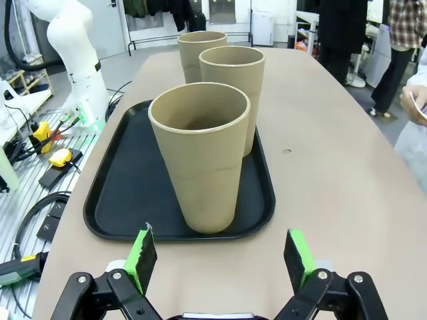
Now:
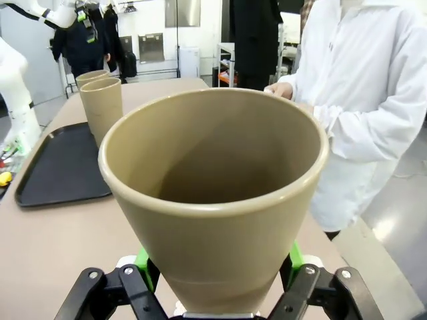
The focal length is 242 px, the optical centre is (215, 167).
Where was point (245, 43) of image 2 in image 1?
[332, 16]
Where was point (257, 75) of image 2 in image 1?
[342, 50]
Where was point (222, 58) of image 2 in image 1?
[299, 27]
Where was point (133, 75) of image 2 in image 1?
hidden
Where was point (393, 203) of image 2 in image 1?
out of view
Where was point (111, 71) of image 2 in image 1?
[179, 30]
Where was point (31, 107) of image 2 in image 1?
[98, 69]
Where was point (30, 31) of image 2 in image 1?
out of view
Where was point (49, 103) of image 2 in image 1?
[109, 60]
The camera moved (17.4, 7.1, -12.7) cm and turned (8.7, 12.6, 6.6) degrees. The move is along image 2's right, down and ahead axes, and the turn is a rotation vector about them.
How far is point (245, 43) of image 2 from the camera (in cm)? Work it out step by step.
Same point in image 1: (332, 16)
Lens distortion: too large to triangulate
Depth: about 201.0 cm
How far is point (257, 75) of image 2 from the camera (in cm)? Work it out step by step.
Same point in image 1: (342, 50)
Lens distortion: too large to triangulate
Depth: about 215.5 cm
